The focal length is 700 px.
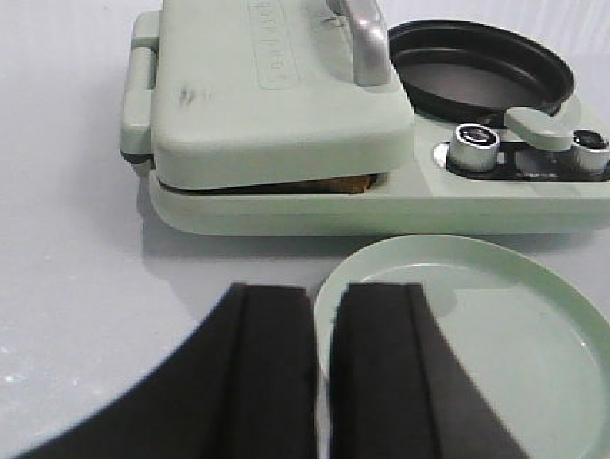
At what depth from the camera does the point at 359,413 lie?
3.24 inches

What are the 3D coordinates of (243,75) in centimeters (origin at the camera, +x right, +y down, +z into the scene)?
(-4.1, -10.2, 45.7)

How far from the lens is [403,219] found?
45.1 centimetres

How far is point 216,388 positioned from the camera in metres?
0.084

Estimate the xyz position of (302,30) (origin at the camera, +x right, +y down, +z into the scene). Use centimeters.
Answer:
(-0.2, -14.4, 50.1)

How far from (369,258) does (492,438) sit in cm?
37.2

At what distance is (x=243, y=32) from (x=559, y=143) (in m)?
0.234

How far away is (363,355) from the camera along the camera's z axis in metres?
0.094

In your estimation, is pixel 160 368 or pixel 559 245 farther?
pixel 559 245

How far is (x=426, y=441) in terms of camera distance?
0.078 m

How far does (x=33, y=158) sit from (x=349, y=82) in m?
0.256

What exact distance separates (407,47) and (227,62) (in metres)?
0.209

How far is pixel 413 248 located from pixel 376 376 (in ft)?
1.242

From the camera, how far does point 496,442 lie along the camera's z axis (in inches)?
3.08

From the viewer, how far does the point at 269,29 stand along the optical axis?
1.657 ft

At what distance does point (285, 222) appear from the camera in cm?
43.9

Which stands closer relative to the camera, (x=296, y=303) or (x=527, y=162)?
(x=296, y=303)

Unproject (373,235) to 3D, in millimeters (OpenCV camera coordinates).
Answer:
(45, 4, 463)

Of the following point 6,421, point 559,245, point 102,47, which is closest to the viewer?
point 6,421

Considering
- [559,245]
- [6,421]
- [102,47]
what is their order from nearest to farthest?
[6,421] → [559,245] → [102,47]

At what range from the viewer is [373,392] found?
0.282 feet

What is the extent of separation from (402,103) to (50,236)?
0.246m
